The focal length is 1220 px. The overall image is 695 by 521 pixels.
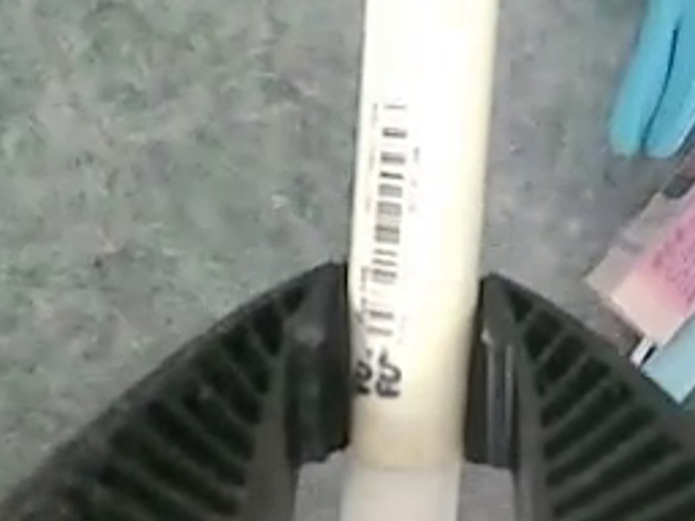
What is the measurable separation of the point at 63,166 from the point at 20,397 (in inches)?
1.72

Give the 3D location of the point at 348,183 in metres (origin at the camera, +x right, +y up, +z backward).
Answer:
(0.000, 0.015, -0.236)

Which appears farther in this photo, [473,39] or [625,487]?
[473,39]

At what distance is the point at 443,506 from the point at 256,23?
0.397 ft

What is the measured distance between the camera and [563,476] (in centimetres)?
10.4

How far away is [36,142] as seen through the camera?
231 millimetres

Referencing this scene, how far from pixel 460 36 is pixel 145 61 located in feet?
0.393

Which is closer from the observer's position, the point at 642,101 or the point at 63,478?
the point at 63,478

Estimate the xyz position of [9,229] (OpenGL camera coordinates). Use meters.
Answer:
(-0.061, 0.006, -0.234)

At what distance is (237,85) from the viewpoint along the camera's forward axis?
0.231m

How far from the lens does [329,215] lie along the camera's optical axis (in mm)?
237

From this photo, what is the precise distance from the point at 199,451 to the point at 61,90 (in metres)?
0.138

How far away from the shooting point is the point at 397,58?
4.80 inches

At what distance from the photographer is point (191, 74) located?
230mm

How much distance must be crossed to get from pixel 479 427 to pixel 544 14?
4.91 inches

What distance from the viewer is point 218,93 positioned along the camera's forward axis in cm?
23.1

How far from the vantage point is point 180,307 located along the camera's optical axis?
239 mm

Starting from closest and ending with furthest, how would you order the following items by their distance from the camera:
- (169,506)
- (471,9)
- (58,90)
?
(169,506)
(471,9)
(58,90)

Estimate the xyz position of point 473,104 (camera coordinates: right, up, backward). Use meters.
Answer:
(0.013, 0.016, -0.124)

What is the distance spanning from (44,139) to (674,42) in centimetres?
12.0

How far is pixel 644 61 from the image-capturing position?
0.762 ft

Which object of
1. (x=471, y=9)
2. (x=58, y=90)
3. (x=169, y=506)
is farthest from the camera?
(x=58, y=90)

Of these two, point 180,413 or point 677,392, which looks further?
point 677,392
